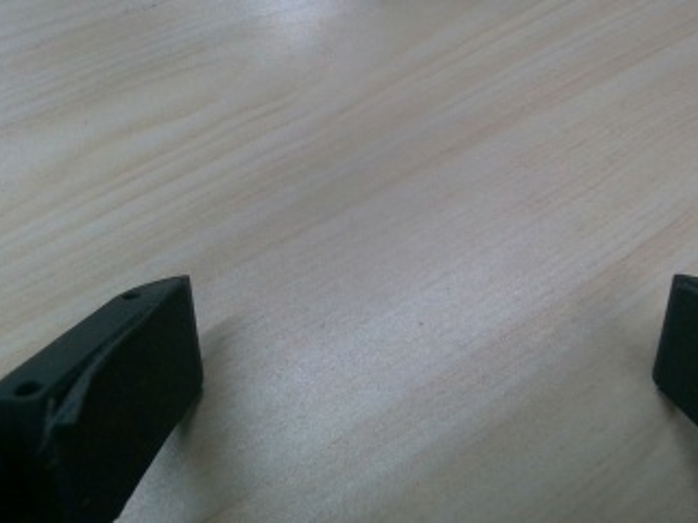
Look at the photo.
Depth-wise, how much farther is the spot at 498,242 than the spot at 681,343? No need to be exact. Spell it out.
four centimetres
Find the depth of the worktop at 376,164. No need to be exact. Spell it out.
twelve centimetres
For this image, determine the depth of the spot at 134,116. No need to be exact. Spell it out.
fourteen centimetres
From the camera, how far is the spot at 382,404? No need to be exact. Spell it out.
ten centimetres
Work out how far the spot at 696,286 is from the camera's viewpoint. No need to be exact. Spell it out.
seven centimetres
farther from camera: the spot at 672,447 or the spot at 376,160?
the spot at 376,160
